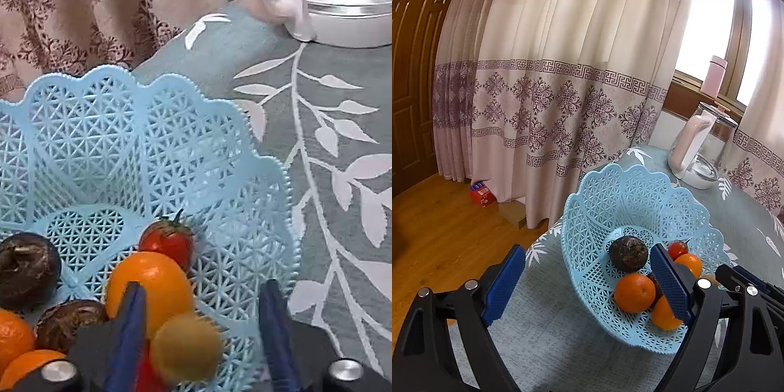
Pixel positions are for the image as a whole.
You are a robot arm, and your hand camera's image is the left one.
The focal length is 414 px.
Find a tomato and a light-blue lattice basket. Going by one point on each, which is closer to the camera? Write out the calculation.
Tomato: at (168, 239), depth: about 18.5 cm
Light-blue lattice basket: at (72, 107), depth: about 23.5 cm
Comparison: 18.5 < 23.5
Closer to the camera: tomato
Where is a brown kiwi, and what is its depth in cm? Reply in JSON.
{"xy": [186, 347], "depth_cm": 13.6}
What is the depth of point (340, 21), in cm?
31.1
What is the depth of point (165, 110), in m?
0.221
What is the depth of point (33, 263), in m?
0.186
